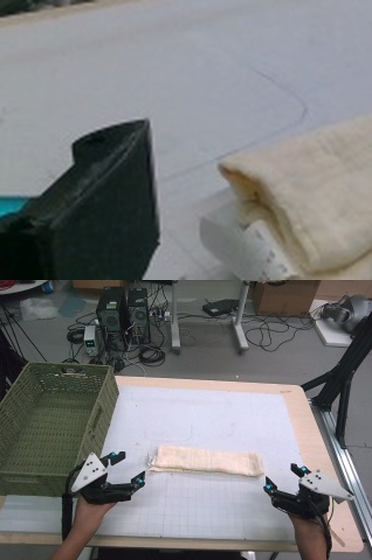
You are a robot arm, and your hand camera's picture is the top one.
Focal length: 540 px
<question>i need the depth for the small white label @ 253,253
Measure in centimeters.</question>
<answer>The camera is 19.7 cm from the small white label @ 253,253.</answer>
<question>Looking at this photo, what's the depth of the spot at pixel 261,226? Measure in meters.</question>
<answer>Roughly 0.208 m.</answer>
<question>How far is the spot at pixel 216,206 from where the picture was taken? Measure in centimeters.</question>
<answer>Estimated at 24.6 cm.</answer>
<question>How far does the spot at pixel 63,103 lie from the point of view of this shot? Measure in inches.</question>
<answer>13.0 in, roughly.</answer>
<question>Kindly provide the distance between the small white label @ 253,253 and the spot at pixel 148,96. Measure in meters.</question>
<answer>I'd say 0.160 m.</answer>
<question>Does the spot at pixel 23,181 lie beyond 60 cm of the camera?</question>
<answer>No</answer>
